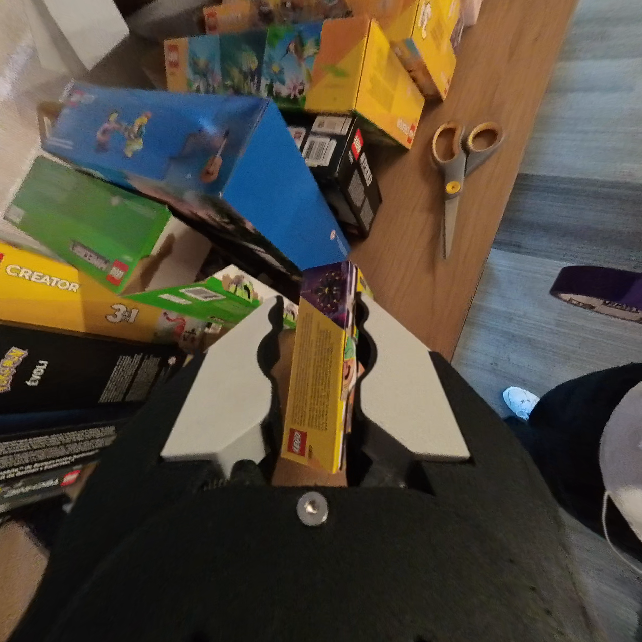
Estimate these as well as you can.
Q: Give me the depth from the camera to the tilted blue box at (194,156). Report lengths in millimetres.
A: 188
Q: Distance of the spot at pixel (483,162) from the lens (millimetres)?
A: 339
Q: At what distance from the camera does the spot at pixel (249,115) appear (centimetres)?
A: 17.8
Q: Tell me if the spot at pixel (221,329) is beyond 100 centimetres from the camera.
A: No
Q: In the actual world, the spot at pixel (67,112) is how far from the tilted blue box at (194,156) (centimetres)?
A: 20.3
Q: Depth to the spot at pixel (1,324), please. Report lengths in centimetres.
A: 21.3
